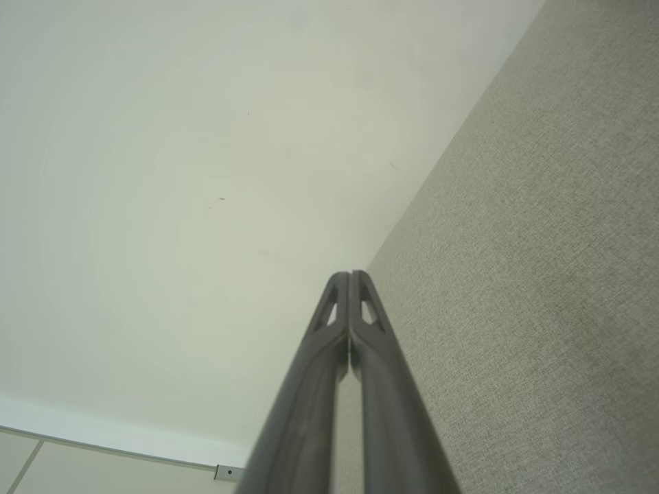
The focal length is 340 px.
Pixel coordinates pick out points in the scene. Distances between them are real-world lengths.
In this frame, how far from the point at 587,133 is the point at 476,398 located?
182mm

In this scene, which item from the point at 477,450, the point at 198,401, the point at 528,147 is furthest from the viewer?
the point at 198,401

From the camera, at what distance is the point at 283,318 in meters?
0.764

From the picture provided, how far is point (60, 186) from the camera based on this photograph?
0.628 m

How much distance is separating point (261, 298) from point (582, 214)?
64.0 centimetres

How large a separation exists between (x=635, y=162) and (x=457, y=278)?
139mm

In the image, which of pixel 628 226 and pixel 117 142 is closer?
pixel 628 226

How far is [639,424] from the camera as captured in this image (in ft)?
0.383

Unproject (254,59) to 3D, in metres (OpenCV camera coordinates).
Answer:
(-0.103, -0.260, 0.496)

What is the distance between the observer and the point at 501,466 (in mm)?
167

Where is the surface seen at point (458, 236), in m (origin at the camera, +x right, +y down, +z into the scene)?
(0.116, -0.010, 0.293)

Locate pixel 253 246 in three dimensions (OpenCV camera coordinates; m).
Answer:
(-0.144, 0.000, 0.664)

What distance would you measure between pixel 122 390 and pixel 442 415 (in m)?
1.029

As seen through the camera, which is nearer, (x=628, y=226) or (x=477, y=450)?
(x=628, y=226)

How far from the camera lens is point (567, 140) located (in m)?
0.211

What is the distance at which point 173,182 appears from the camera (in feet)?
1.996

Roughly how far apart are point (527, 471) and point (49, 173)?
77.8cm

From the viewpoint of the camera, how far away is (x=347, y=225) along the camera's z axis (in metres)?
0.621

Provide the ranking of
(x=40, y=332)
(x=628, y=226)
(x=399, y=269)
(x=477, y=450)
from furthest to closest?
(x=40, y=332) → (x=399, y=269) → (x=477, y=450) → (x=628, y=226)

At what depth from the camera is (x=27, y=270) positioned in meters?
0.737

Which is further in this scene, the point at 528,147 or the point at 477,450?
the point at 528,147

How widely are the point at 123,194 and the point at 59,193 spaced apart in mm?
115

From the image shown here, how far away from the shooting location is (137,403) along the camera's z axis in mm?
989
